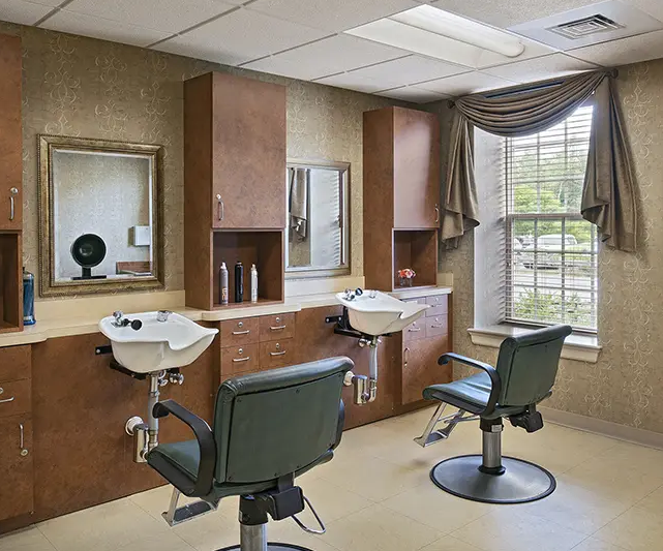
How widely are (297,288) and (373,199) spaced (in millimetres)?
966

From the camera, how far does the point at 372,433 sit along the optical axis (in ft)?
15.8

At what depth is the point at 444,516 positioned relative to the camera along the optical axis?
3426 mm

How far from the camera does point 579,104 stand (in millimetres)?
4601

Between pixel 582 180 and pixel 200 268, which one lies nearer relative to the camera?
pixel 200 268

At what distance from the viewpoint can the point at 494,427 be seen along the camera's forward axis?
383 centimetres

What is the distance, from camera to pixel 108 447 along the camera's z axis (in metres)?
3.60

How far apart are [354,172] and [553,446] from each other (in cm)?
246

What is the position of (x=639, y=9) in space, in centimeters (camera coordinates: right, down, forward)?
(151, -130, 331)

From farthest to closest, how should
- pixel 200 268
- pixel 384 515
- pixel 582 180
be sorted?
pixel 582 180 → pixel 200 268 → pixel 384 515

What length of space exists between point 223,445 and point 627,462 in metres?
2.88

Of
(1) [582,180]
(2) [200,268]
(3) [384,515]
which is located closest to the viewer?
(3) [384,515]

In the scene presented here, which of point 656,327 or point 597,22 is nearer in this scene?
point 597,22

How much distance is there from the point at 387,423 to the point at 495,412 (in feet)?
5.23

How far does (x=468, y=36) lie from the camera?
4.05 metres

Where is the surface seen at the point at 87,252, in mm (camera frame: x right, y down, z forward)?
(-1366, -127, 3814)

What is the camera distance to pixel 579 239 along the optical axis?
5.00 meters

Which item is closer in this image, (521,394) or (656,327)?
(521,394)

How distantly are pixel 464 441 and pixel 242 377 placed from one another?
266 cm

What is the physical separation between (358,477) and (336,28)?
252cm

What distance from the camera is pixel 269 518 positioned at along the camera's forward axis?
3298 millimetres

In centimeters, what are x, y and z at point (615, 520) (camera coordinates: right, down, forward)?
(142, 123, 335)

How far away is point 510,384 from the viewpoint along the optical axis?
3.52 metres
